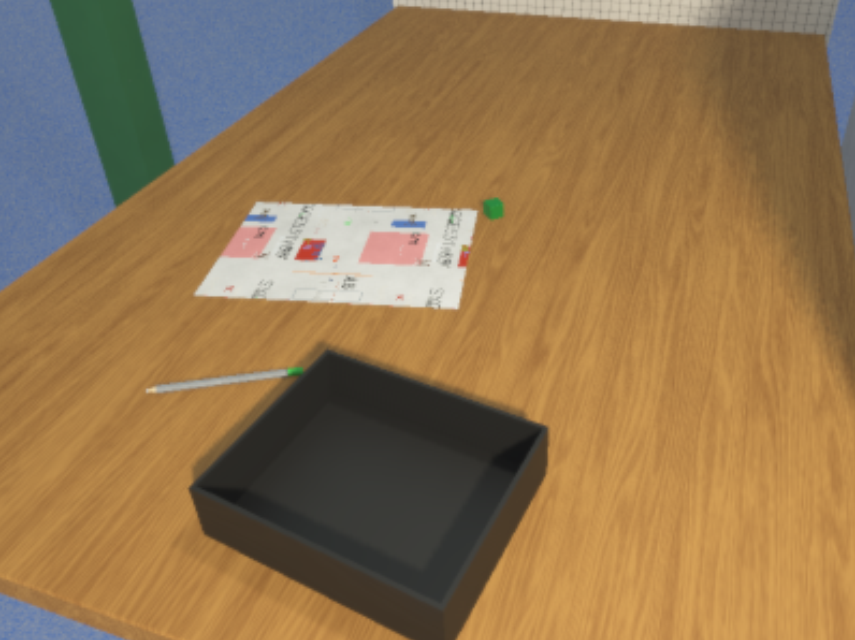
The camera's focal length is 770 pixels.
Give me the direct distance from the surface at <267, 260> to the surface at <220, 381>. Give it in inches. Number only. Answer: 8
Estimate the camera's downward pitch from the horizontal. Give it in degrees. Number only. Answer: 38
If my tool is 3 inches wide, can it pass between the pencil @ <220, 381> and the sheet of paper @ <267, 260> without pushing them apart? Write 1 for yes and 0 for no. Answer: 1
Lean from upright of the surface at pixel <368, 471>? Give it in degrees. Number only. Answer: 90
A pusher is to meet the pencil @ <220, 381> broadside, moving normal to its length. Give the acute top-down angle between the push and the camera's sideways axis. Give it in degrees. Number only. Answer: 85
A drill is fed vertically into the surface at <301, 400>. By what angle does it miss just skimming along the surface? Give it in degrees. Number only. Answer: 0
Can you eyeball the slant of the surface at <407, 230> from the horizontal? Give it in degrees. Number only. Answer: 0
